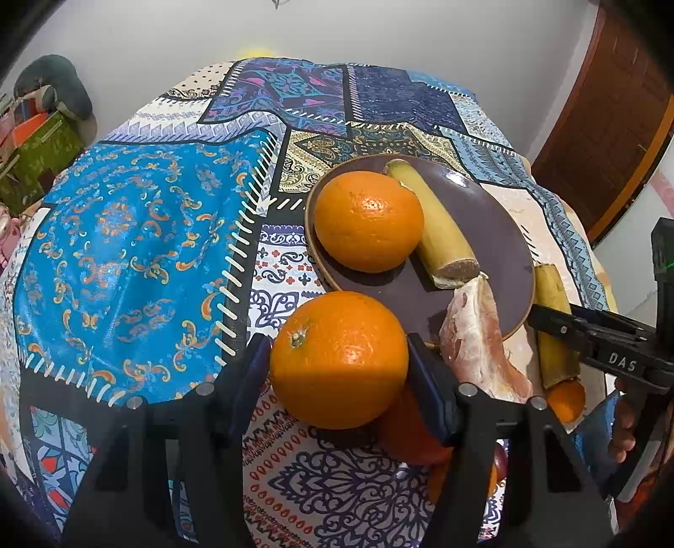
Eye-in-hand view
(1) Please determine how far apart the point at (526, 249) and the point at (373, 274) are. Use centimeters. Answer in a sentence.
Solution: distance from the point at (526, 249) to the point at (373, 274) is roughly 14.9 centimeters
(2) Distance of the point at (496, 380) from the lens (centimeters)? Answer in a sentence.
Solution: The camera is separated from the point at (496, 380) by 10.8 centimeters.
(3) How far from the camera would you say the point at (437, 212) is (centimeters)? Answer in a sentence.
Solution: The range from the camera to the point at (437, 212) is 17.0 centimeters.
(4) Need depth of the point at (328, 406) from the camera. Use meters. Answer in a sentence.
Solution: In this image, the depth of the point at (328, 406) is roughly 0.088 meters.
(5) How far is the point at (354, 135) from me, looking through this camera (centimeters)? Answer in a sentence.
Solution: The camera is separated from the point at (354, 135) by 29.3 centimeters.
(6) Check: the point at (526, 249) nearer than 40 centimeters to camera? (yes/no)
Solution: Yes.
